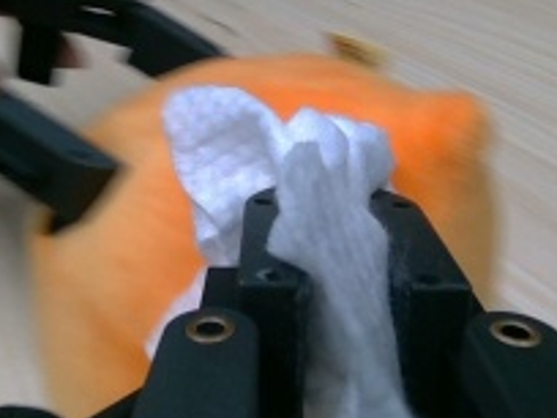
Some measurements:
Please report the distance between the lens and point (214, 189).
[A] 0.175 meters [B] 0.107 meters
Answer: B
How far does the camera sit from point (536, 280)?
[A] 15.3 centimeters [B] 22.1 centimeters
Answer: B
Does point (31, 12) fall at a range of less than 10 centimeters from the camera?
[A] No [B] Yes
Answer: A
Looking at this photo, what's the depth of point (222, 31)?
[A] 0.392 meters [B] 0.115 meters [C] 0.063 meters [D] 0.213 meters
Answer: A
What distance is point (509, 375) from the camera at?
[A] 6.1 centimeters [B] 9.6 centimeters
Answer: A
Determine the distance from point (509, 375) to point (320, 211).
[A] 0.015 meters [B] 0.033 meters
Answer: B
